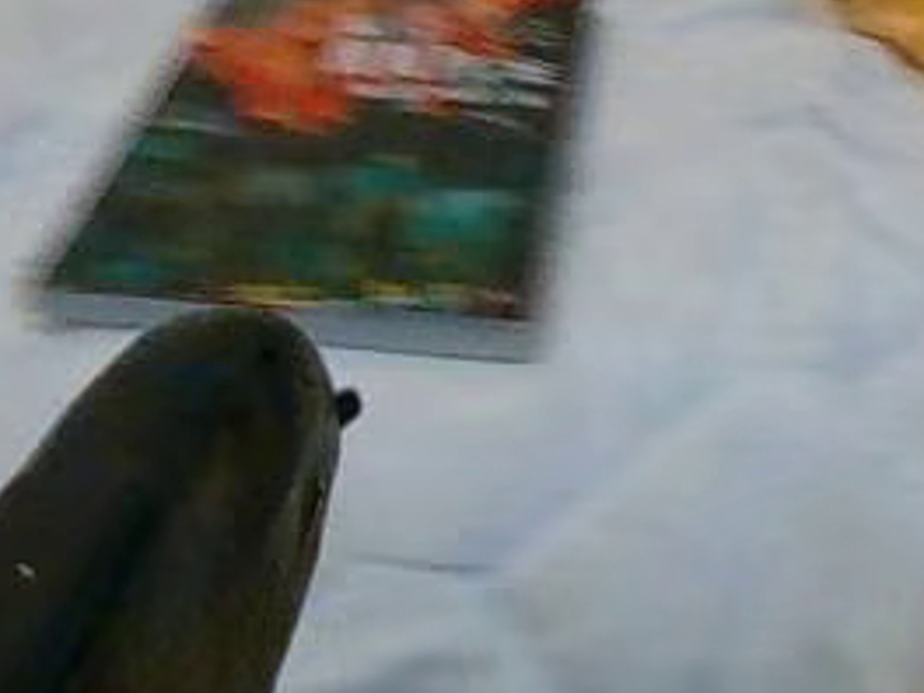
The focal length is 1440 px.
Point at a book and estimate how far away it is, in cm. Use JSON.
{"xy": [344, 159], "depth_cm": 45.7}
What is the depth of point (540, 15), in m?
0.54
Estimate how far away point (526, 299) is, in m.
0.41
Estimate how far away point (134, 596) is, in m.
0.07
